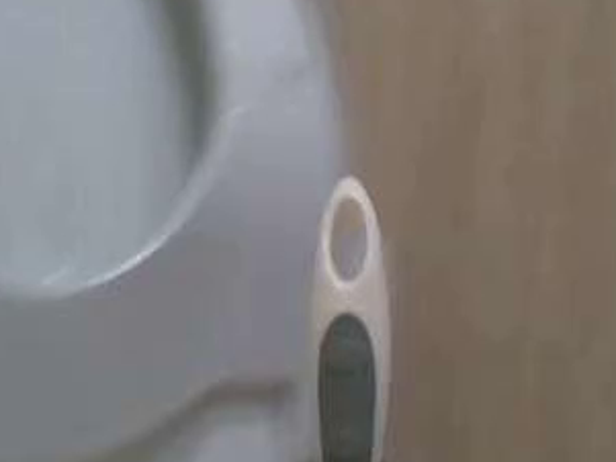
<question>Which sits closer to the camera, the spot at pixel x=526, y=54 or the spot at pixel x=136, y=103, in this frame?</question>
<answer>spot at pixel x=136, y=103</answer>
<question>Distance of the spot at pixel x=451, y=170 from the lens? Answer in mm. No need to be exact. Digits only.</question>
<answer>757</answer>
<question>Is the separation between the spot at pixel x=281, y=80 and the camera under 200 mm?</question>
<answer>No</answer>
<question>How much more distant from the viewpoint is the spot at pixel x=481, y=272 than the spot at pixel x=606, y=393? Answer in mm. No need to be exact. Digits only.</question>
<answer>114</answer>
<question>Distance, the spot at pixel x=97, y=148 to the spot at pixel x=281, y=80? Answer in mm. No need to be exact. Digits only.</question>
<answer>115</answer>
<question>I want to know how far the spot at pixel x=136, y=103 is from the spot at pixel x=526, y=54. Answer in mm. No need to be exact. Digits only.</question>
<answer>443</answer>
